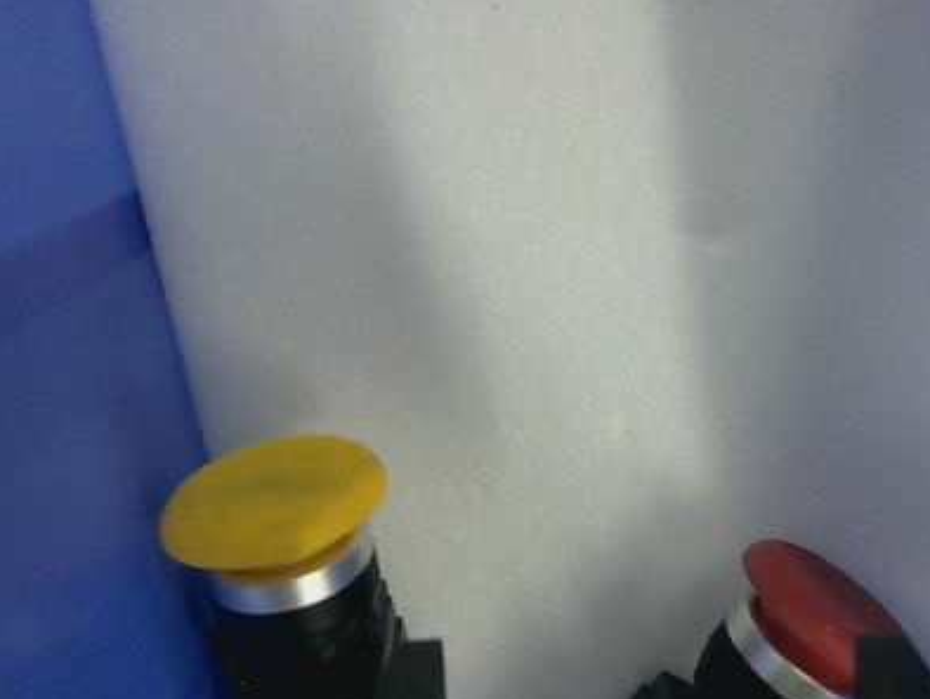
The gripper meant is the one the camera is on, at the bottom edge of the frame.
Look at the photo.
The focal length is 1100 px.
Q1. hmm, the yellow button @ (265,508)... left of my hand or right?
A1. left

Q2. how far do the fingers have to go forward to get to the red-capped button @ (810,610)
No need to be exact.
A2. 4 cm

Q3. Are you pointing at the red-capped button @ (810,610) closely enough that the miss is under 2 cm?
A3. no

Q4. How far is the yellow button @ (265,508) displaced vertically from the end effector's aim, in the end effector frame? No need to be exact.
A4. 2 cm up

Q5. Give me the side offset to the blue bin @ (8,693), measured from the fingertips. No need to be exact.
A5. 8 cm left

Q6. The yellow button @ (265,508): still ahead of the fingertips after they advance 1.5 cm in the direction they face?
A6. yes

